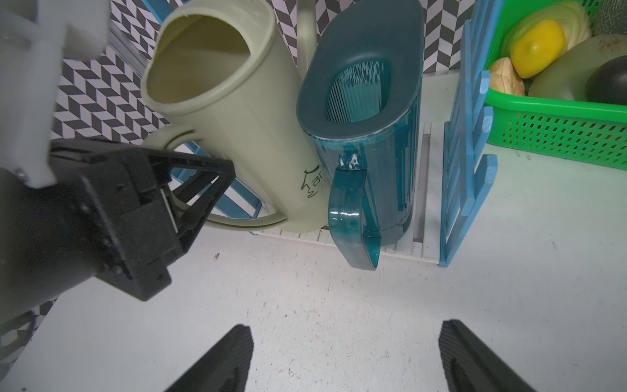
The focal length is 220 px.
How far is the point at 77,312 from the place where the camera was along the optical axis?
375 millimetres

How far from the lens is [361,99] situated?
18.6 cm

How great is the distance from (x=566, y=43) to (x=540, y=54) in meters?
0.033

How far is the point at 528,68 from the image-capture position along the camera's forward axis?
0.901 feet

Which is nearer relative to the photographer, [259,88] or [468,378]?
[468,378]

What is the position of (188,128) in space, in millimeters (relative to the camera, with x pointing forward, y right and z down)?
(158, -98, -50)

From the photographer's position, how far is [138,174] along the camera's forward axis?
11.6 cm

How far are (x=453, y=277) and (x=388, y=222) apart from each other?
11.0cm

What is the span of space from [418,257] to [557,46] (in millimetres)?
283

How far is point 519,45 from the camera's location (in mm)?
279

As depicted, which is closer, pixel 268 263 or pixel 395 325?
pixel 395 325

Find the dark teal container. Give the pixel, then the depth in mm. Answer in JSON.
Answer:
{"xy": [369, 135], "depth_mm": 134}

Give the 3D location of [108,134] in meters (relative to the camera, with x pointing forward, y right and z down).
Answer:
(0.545, -0.540, -0.158)

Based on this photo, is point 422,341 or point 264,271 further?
point 264,271

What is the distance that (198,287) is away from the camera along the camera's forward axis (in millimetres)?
335

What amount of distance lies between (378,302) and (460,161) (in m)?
0.171

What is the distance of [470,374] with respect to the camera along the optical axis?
0.212ft

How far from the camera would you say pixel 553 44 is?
25.6 centimetres

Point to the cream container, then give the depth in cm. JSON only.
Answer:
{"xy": [244, 119], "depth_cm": 16.3}
